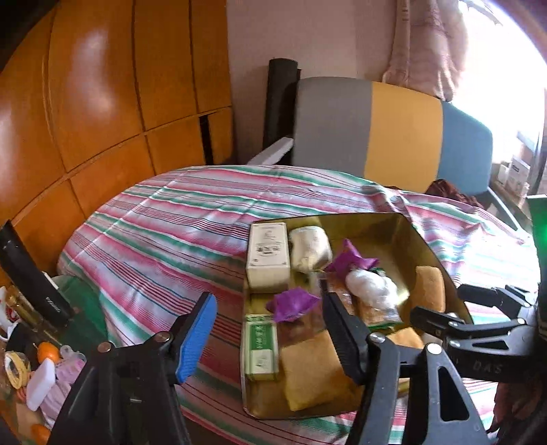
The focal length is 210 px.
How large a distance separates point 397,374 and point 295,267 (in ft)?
0.805

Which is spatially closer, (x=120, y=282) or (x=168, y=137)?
(x=120, y=282)

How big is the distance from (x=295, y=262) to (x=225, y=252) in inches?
5.03

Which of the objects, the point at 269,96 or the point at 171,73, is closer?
the point at 171,73

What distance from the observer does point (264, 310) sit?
0.865ft

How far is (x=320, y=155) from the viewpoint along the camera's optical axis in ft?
3.161

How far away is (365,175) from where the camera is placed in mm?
910

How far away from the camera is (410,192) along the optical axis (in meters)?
0.516

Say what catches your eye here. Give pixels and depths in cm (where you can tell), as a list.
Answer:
- striped cloth (164, 233): 40.4 cm
- orange panelled wall (102, 103)

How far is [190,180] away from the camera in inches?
23.61

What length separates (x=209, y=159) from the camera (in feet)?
3.738

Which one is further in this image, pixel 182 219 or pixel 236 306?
pixel 182 219

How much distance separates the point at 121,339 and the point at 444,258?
55.9cm

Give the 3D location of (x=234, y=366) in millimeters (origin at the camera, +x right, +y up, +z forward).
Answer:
(-39, -144, 206)

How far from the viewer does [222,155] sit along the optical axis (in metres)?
1.211

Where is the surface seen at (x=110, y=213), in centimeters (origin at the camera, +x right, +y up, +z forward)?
(-47.5, 8.0, 49.8)

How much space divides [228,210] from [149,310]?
0.270m

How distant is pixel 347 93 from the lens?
77.2 centimetres
